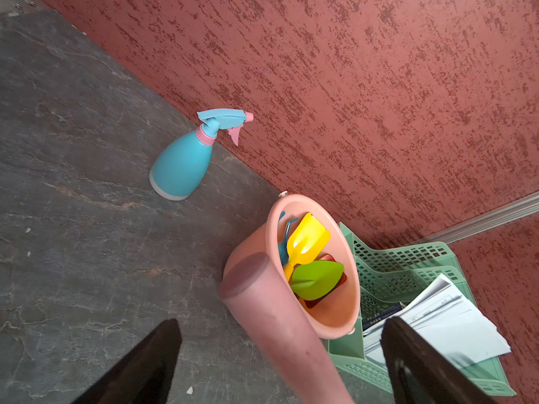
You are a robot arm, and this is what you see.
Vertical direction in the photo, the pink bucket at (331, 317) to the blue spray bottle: up.
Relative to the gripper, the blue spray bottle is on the left.
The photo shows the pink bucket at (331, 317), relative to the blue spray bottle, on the right.
